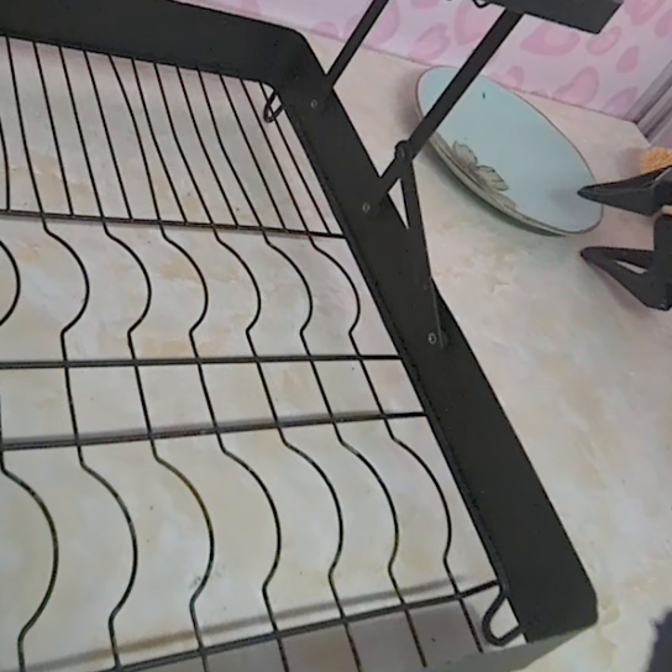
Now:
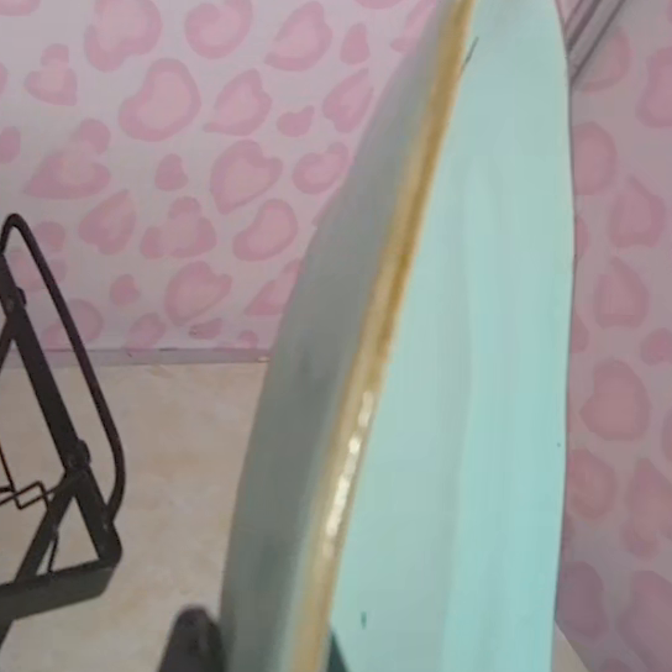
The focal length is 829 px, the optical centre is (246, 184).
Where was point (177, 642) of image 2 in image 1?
on the gripper
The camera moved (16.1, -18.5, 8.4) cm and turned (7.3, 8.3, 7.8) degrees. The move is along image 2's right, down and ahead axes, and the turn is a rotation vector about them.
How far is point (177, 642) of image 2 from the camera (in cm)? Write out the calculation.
Match in image 1: it moves with the camera, so can't triangulate
Depth ≈ 8.6 cm
